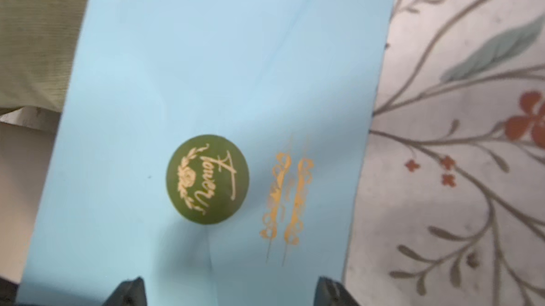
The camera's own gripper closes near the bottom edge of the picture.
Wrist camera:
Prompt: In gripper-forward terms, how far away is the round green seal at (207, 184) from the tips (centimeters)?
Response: 2.9

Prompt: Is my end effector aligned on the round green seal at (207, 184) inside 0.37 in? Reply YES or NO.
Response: NO.

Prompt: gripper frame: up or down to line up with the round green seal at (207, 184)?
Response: up

